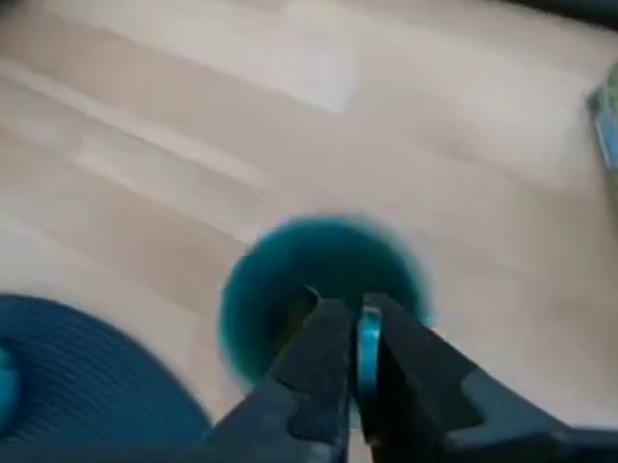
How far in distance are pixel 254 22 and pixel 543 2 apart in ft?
0.569

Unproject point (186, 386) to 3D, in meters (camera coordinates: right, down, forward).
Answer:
(-0.068, 0.086, 0.323)

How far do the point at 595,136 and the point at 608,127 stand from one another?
0.077 feet

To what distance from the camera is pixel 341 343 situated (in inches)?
3.34

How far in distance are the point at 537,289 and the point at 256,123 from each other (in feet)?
0.608

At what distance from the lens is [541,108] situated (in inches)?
12.93

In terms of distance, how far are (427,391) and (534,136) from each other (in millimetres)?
287

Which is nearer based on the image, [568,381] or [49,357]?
[568,381]

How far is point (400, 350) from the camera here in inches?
3.21

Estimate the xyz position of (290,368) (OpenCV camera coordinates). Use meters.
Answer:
(-0.002, 0.018, 0.076)

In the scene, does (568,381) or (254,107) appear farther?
(254,107)

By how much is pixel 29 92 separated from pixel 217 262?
191 mm

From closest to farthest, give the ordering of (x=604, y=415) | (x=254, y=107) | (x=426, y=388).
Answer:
(x=426, y=388)
(x=604, y=415)
(x=254, y=107)

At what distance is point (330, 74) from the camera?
35.8cm

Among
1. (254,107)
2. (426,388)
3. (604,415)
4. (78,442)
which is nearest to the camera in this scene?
(426,388)

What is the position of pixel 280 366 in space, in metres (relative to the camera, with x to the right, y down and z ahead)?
(-0.004, 0.018, 0.076)

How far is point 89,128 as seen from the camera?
1.252 ft

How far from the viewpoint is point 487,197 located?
32.1 centimetres

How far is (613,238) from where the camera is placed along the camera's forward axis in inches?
11.95

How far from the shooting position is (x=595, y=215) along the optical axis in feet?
1.011

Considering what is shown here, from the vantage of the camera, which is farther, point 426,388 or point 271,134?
point 271,134

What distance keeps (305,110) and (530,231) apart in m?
0.146

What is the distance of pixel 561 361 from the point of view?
0.293m
